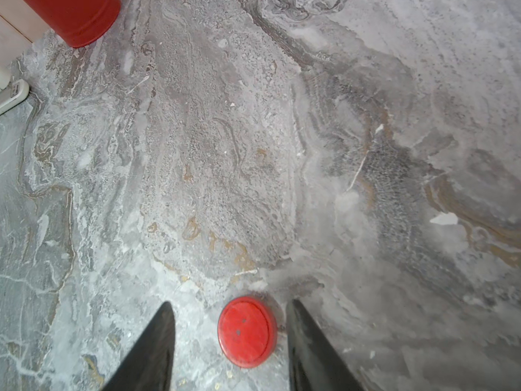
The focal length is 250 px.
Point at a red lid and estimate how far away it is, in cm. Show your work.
Pixel: (246, 326)
Edge pixels: (218, 332), (276, 332)
Apparent span = 276 − 218 = 58 px
Physical span ≈ 3.3 cm
Depth = focal length × physical span ÷ apparent span = 250 × 3.3 ÷ 58 = 14.2 cm
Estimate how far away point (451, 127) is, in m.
0.157
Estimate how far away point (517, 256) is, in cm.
12.7
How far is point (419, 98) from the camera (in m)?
0.169
